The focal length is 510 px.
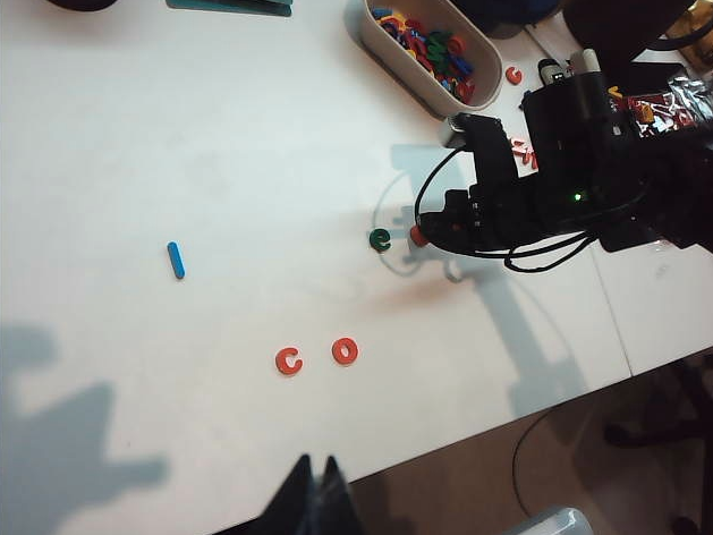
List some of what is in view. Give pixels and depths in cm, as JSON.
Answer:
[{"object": "blue bar", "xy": [173, 260], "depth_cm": 43.9}]

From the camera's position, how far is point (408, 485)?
1.35 m

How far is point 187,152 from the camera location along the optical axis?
1.554 feet

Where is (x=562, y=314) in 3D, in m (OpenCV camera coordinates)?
(0.247, 0.056, 0.613)

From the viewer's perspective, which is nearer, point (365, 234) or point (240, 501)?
point (240, 501)

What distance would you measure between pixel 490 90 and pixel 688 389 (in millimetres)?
1574

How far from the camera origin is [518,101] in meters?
0.68

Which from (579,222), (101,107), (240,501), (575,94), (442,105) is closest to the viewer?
(575,94)

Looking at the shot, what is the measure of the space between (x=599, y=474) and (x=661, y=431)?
0.24 m

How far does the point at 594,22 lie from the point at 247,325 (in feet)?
2.15

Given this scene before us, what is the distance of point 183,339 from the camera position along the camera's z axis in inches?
16.91

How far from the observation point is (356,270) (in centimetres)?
51.3

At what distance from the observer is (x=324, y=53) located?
22.30 inches

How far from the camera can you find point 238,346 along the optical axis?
1.466ft

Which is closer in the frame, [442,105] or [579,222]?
[579,222]

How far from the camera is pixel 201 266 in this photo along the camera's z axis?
0.45 metres

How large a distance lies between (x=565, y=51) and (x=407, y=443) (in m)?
0.60

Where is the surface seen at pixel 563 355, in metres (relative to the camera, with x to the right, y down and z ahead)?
(0.242, 0.103, 0.598)
